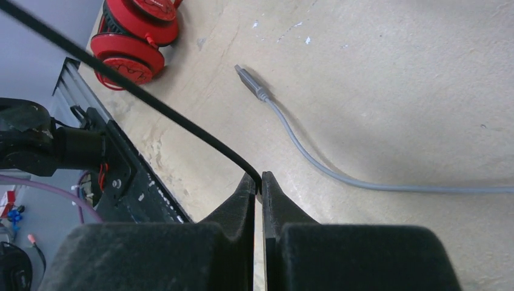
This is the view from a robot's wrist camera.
1. On the image's horizontal axis, does the ear cup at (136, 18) fall left or right of the small plug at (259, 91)?
left
2. Starting at the ear cup in the picture, would you move down or up to reach the small plug?
down
